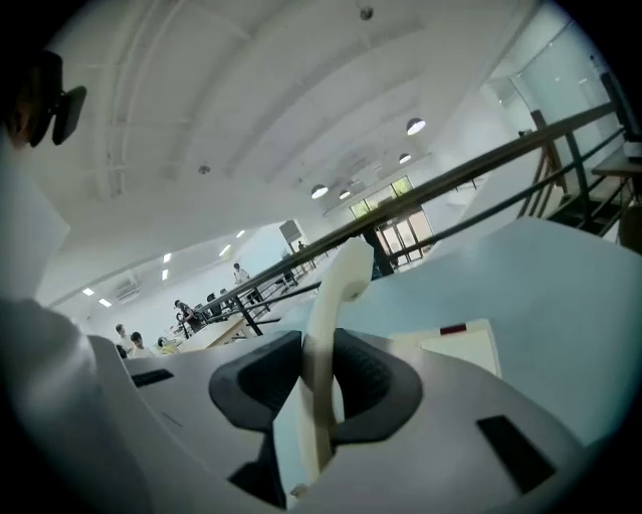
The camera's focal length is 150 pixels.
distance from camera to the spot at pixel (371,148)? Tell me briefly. Somewhere near 5.04 meters.
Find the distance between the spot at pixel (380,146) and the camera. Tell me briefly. Looks like 4.83 meters.
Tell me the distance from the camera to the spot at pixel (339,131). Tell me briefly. 3.75 meters or so.
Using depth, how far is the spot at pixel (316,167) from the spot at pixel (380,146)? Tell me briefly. Around 2.62 meters.
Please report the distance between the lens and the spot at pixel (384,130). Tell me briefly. It's about 4.18 meters away.
